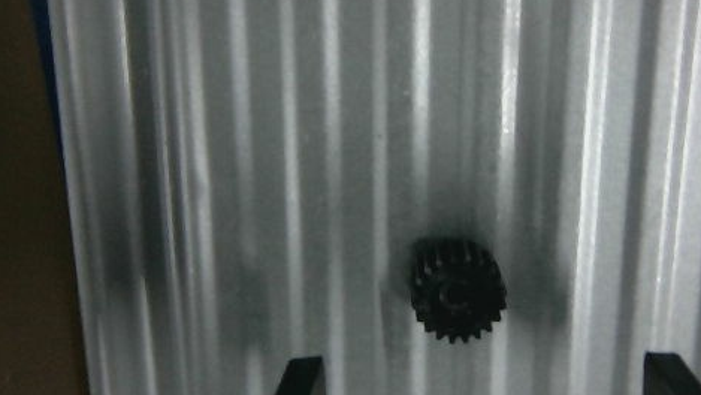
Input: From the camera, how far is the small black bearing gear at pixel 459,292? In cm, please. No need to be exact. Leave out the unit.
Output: 16
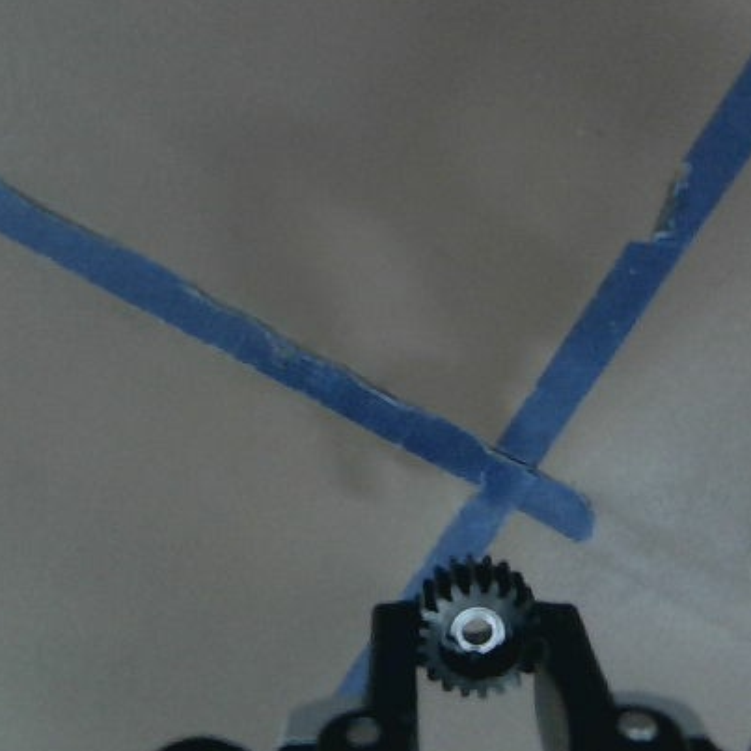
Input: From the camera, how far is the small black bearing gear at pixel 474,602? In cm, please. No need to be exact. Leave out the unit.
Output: 14
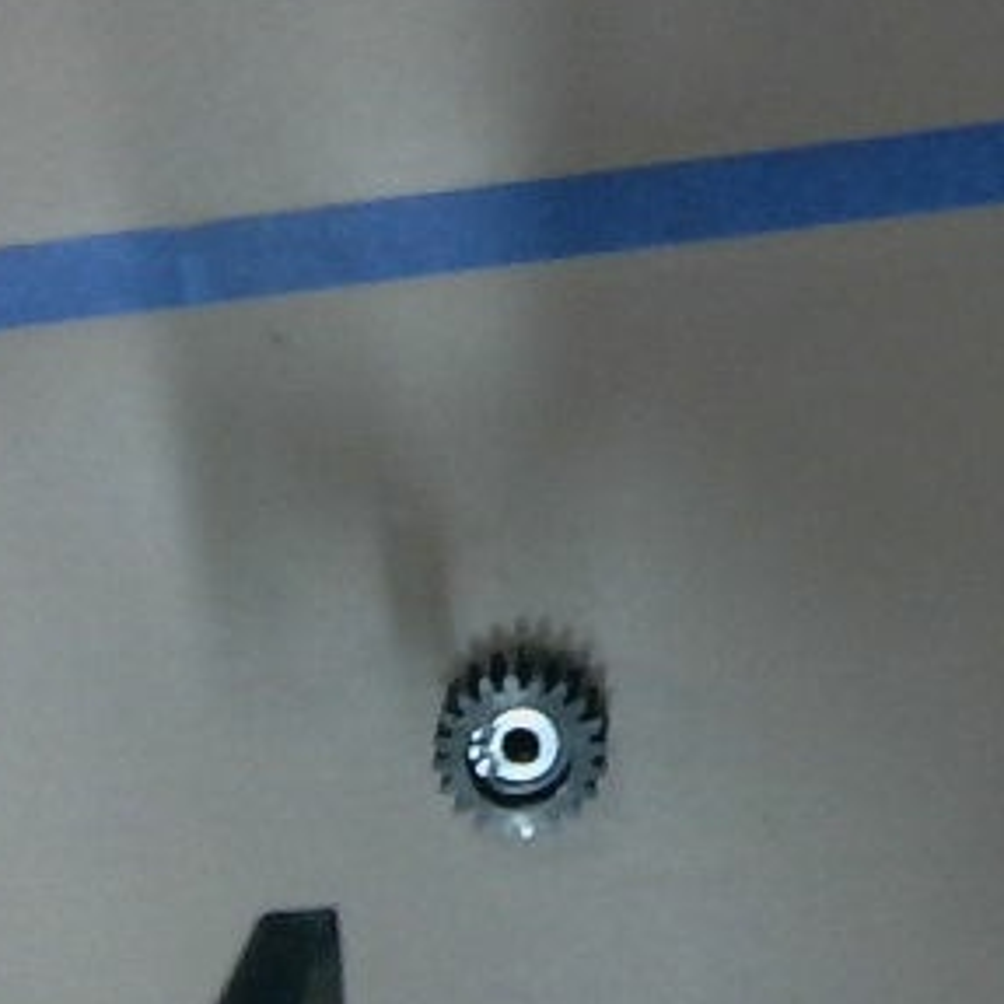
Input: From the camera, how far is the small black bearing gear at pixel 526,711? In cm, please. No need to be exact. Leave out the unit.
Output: 20
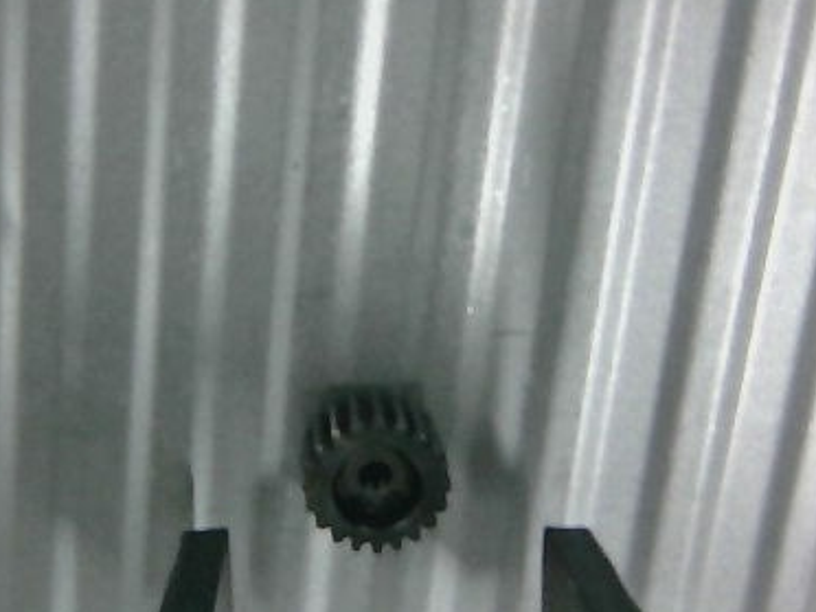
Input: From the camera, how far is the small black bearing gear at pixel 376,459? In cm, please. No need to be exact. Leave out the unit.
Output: 15
